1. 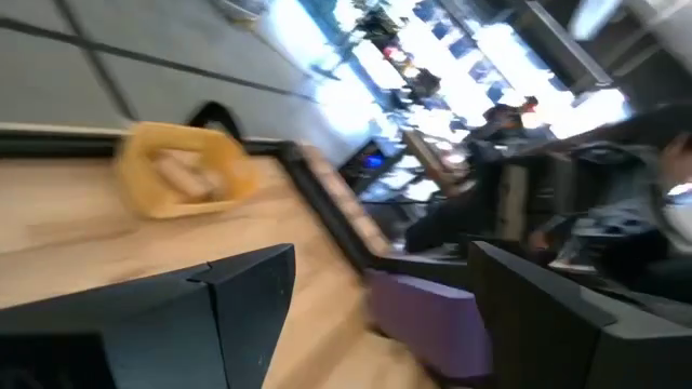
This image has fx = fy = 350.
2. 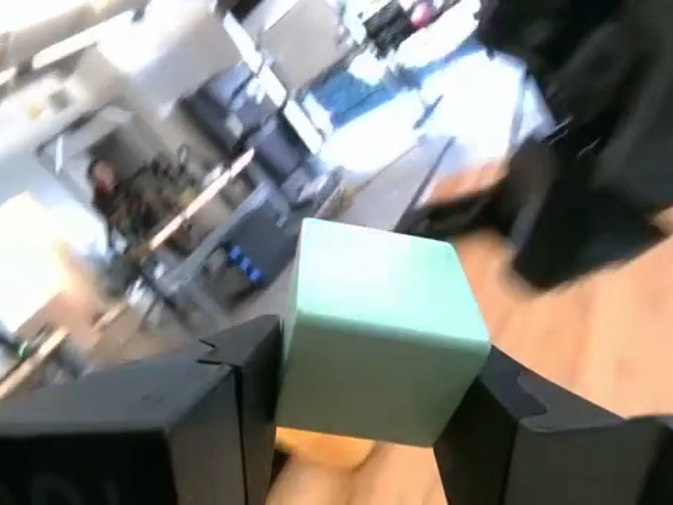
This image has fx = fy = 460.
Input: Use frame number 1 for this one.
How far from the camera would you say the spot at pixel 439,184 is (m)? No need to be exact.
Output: 1.8 meters.
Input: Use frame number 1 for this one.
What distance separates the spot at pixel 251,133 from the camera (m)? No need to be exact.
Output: 2.4 meters.
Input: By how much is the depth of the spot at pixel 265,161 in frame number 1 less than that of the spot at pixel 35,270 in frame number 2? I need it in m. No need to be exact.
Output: 3.0 meters.
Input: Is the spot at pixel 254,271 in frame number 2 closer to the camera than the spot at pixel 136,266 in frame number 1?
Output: No.
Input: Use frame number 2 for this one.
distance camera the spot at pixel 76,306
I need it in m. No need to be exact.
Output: 3.7 meters.
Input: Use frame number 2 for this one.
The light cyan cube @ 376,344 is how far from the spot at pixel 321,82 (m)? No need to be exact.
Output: 4.7 meters.
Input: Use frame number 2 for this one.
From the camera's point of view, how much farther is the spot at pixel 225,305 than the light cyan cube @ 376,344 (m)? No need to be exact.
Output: 3.5 meters.
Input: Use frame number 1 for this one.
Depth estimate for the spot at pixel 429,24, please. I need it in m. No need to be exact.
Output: 4.2 meters.
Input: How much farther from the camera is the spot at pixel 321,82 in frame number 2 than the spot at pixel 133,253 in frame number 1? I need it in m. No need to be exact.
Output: 4.1 meters.
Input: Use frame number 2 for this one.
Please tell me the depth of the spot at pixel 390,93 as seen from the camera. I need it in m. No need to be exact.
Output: 4.5 meters.
